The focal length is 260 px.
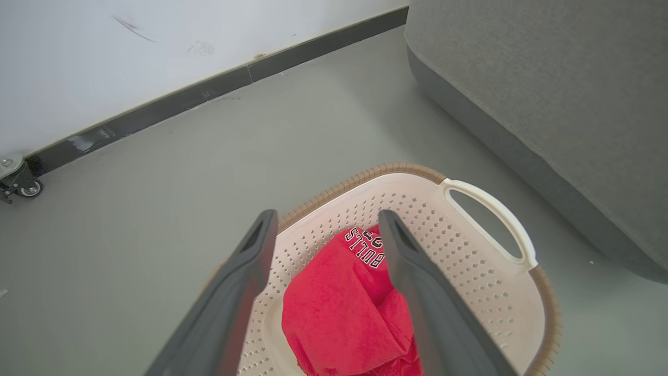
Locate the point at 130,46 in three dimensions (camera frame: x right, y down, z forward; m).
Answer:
(-0.365, -0.277, 0.435)

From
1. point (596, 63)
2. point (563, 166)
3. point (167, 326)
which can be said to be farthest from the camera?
point (167, 326)

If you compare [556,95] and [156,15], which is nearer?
[556,95]

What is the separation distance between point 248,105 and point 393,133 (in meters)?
0.338

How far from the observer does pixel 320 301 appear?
0.290m

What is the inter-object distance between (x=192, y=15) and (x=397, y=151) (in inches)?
18.32

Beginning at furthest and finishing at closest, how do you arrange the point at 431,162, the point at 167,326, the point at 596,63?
the point at 431,162 > the point at 167,326 > the point at 596,63

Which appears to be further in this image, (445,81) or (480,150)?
(480,150)

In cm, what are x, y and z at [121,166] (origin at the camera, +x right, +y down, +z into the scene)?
(-43.6, -7.0, 50.8)

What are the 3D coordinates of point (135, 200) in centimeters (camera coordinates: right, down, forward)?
(-37.6, 0.0, 47.2)

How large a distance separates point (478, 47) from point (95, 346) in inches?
27.83

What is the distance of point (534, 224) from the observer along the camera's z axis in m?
0.425

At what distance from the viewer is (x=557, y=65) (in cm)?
27.3

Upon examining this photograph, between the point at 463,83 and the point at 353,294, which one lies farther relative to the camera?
the point at 463,83

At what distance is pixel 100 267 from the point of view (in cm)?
41.3

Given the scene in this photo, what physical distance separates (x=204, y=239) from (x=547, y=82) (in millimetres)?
542

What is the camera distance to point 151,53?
46.1 centimetres

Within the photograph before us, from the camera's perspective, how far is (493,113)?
1.203 feet

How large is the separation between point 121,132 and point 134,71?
14.3cm

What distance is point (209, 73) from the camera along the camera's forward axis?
1.800 ft

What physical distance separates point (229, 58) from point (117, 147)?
309mm

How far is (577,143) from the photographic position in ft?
0.948

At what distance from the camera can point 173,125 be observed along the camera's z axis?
0.556 m
